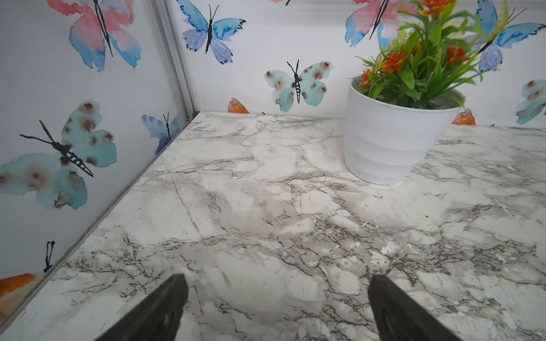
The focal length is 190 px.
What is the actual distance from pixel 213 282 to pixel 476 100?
24.15 inches

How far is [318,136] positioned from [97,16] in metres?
0.395

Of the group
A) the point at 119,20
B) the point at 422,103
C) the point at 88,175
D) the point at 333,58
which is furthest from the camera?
the point at 333,58

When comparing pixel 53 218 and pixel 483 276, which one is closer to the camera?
pixel 483 276

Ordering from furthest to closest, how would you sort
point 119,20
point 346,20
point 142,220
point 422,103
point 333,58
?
1. point 333,58
2. point 346,20
3. point 119,20
4. point 142,220
5. point 422,103

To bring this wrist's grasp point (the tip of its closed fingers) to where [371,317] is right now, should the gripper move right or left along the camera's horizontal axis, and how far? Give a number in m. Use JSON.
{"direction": "right", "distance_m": 0.084}

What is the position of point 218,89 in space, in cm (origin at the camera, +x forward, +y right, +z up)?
(47.9, -14.4, 19.8)

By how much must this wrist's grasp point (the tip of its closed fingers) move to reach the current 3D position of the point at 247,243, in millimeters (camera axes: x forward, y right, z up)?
(121, -32, -24)

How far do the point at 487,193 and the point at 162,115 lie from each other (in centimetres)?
60.3

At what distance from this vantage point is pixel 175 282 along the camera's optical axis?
0.087m

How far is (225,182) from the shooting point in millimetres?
287

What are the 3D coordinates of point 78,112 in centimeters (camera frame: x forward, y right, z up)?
(27.0, -28.0, 8.2)

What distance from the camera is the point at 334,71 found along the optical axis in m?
0.420

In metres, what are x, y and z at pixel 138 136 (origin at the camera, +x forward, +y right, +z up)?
(0.372, -0.269, 0.068)

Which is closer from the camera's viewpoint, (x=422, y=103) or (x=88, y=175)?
(x=422, y=103)

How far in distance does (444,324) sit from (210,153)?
13.88 inches

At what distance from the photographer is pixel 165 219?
0.787 feet

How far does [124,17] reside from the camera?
0.323m

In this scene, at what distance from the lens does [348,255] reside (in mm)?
208

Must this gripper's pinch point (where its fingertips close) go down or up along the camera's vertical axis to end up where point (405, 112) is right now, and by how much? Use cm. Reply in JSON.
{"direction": "up", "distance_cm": 11.1}

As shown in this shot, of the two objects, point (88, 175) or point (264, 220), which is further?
point (88, 175)

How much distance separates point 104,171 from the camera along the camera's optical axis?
1.023 feet

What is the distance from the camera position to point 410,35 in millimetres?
198

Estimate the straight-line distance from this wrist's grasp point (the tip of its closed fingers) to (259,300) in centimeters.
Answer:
10.1

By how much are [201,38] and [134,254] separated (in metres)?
0.414

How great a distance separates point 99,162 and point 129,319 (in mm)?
338

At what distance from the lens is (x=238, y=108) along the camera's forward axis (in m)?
0.501
